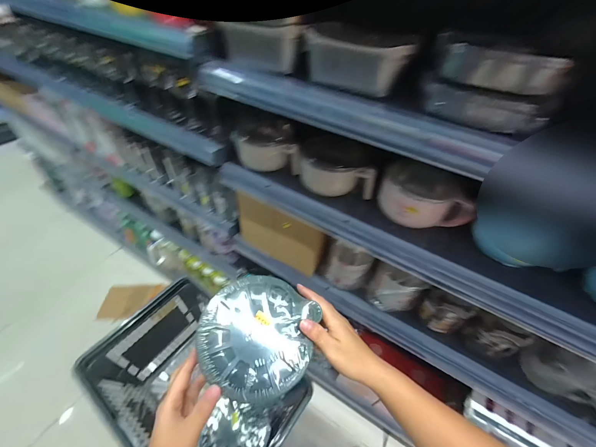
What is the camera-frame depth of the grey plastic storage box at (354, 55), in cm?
45.7
